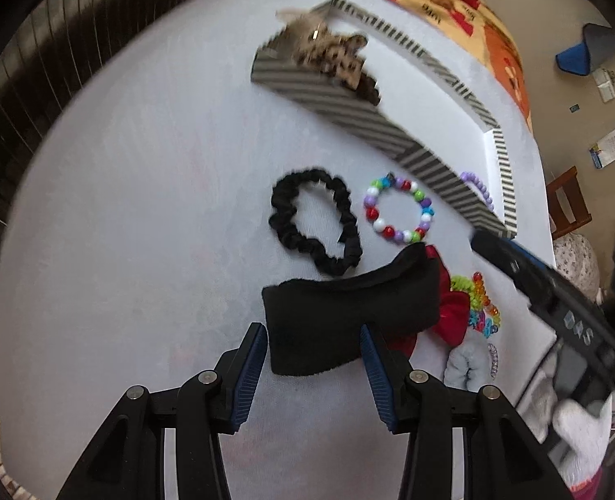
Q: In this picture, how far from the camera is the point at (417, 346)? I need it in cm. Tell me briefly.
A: Roughly 17.6 cm from the viewpoint.
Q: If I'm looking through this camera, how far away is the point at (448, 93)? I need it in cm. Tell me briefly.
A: Roughly 29.8 cm.
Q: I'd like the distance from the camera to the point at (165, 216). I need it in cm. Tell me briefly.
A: Depth: 13.0 cm.
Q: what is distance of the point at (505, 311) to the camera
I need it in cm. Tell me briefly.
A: About 24.7 cm from the camera.
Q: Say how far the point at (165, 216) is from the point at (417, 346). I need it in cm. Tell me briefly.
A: I'd say 20.0 cm.
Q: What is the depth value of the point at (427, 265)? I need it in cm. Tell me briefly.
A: Roughly 13.4 cm.
